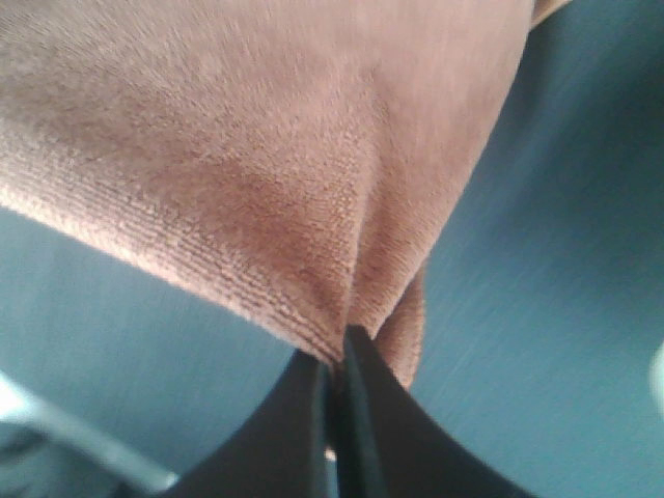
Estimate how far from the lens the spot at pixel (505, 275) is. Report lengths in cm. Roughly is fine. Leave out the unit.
24
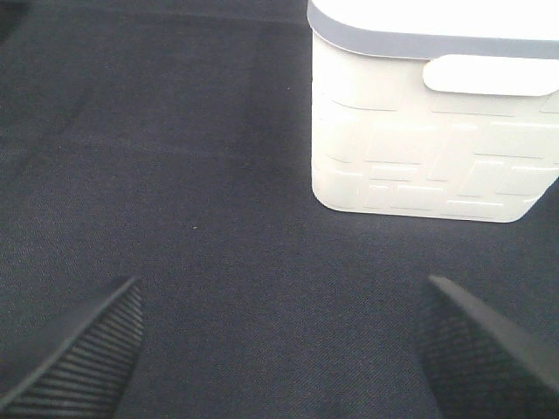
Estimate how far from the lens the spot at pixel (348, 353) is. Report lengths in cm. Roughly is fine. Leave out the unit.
35
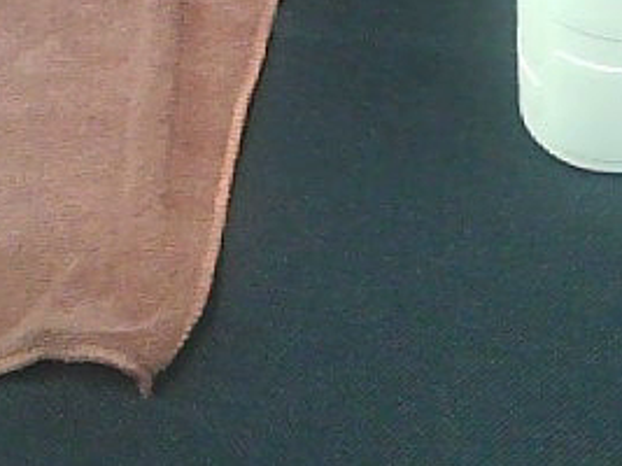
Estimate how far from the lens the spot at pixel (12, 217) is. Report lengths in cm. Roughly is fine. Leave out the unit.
44
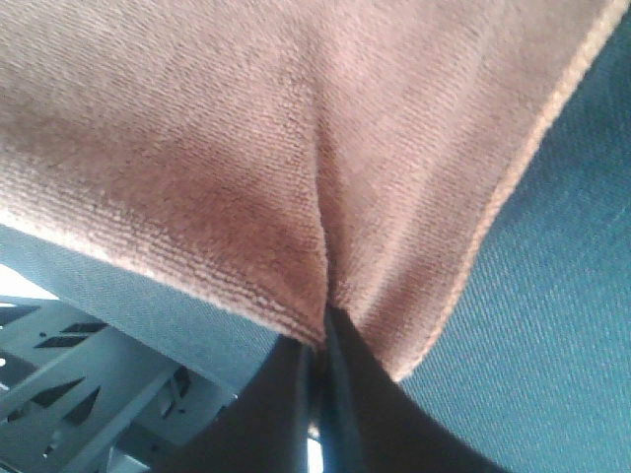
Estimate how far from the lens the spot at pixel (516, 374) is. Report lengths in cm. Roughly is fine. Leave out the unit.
20
